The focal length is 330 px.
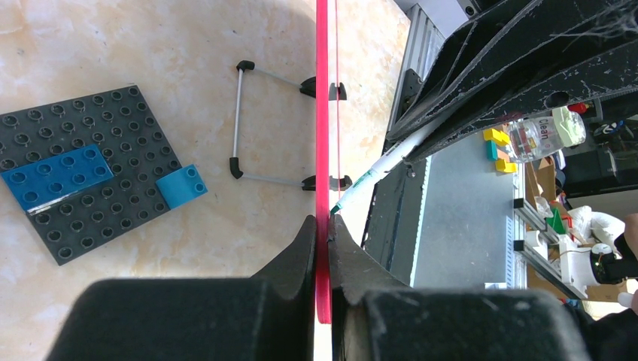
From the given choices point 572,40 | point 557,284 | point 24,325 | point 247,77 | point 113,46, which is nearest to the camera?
point 572,40

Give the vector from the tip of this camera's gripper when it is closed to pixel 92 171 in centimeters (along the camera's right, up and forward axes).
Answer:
(-19.2, 2.7, 11.8)

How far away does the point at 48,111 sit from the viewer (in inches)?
10.78

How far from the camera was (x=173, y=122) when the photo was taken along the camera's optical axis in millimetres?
350

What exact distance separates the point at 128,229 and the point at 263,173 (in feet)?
0.540

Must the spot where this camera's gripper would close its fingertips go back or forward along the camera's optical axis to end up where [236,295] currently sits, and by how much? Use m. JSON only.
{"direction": "back", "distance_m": 0.117}

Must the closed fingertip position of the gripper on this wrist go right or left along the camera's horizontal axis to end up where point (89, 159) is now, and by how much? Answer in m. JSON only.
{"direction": "left", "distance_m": 0.194}

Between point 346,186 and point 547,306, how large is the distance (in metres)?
0.450

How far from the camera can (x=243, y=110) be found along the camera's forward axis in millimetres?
410

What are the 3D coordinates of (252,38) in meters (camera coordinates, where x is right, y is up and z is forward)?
(-0.098, 0.194, 0.443)

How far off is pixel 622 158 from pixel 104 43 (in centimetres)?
483.8

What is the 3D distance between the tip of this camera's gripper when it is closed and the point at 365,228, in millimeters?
368

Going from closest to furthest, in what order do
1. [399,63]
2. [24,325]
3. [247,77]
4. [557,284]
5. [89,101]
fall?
[24,325] → [89,101] → [247,77] → [399,63] → [557,284]

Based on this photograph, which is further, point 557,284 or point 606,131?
point 606,131

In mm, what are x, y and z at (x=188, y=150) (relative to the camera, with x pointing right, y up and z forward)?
(-149, 33, 355)

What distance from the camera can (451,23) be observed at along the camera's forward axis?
0.806 m

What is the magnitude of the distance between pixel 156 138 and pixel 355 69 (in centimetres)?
37.0

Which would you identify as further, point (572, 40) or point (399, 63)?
point (399, 63)

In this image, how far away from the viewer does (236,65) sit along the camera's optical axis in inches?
16.42

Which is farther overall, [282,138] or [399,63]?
[399,63]

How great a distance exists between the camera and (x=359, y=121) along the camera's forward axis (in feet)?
1.810

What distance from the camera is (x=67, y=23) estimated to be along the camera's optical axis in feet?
1.000

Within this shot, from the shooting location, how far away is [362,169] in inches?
20.96

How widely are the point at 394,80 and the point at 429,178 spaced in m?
0.207

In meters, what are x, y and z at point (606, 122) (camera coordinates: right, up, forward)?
(3.181, 0.651, 3.630)

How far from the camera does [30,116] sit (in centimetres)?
26.3

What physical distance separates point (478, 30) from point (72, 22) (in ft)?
1.176
